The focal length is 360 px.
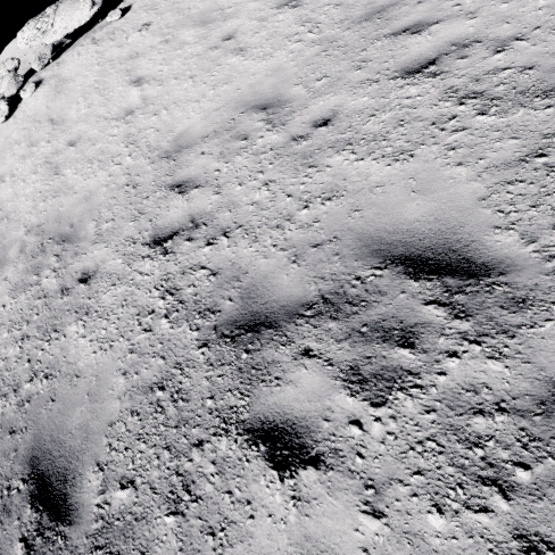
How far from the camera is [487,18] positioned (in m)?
4.74

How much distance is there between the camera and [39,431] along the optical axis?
3.95 m

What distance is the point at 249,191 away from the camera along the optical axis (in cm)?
490

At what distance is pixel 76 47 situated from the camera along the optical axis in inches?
392

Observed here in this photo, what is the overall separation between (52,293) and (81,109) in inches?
209

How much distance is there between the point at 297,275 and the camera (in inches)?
149

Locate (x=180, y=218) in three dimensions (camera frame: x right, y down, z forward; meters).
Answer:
(-1.42, -0.86, 5.15)

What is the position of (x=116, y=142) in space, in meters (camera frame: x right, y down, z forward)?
(-3.33, -2.79, 7.15)

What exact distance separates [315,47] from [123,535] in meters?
7.24

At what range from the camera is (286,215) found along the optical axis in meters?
4.38

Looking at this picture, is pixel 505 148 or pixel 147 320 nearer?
pixel 505 148

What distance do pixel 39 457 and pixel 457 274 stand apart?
443 centimetres

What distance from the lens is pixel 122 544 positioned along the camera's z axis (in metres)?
2.85

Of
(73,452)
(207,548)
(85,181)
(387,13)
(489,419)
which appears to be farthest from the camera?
(85,181)

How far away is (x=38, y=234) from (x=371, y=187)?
20.1 ft

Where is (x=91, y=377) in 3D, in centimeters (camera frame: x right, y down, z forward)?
(-217, 115, 414)

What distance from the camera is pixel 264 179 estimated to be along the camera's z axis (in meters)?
4.91

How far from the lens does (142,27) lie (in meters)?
8.96

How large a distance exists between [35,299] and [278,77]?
5468 mm

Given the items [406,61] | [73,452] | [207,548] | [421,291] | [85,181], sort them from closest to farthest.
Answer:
1. [207,548]
2. [421,291]
3. [73,452]
4. [406,61]
5. [85,181]

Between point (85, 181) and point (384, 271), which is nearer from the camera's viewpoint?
point (384, 271)

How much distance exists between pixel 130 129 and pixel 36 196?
2.43 meters

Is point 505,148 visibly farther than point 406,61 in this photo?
No
